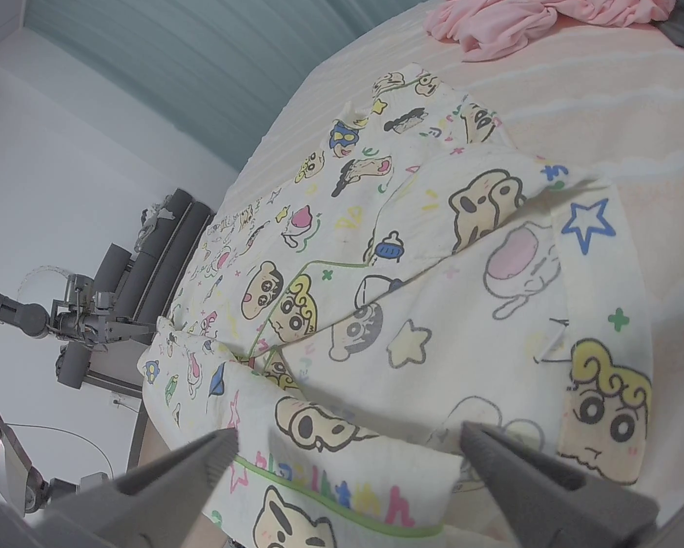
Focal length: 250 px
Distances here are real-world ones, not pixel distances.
Say how far the spot at pixel 521,189 is from the spot at pixel 222,152. Roughly is fine. 2442 millimeters
Which is nearer to us in this shot, the spot at pixel 521,189 or the spot at pixel 369,363? the spot at pixel 521,189
In terms of distance from the camera, by what margin does the spot at pixel 222,152 exceed the spot at pixel 224,240? Roughly is fine. 1581 millimeters
Based on this photo, what's the distance between the spot at pixel 223,285 and the spot at pixel 224,240? Roughly is fine. 150 millimeters
If you measured straight from the spot at pixel 242,143 to the spot at pixel 483,520 with a ruler, what would you get? Roughly is fine. 2382 millimeters
What distance separates the spot at pixel 223,285 from the camera? Roughly is fine. 309 millimeters
How far is the spot at pixel 483,520 from where the picture was taken? Roughly is fine. 56 millimeters
Say whether the spot at pixel 242,143 is located less than 800 millimeters from the camera that shot this. no
